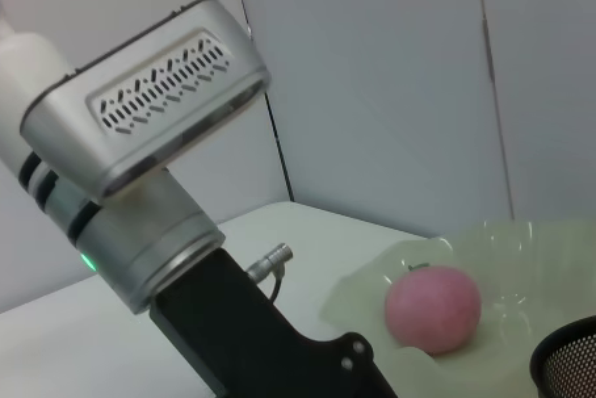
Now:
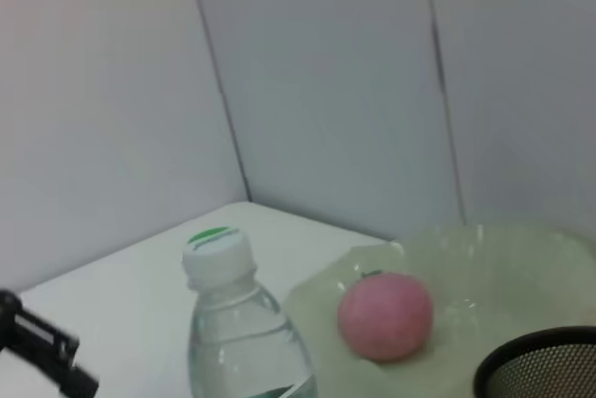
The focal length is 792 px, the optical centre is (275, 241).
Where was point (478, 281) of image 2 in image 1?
[527, 276]
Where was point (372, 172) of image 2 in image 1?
[417, 169]
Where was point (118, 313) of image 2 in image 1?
hidden
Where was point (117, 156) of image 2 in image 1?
hidden
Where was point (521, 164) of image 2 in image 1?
[573, 157]
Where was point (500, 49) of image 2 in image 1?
[553, 40]
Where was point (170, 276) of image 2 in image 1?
hidden
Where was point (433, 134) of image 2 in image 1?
[482, 129]
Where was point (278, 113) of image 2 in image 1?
[322, 111]
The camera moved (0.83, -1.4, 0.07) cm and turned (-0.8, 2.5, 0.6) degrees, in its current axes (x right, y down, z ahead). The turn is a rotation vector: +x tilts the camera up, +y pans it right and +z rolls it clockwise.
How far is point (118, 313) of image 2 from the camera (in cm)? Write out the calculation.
In image 1: hidden, so can't triangulate
Estimated depth ≈ 77.1 cm
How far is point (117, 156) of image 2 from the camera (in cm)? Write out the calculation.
In image 1: hidden, so can't triangulate
Estimated depth ≈ 92.3 cm
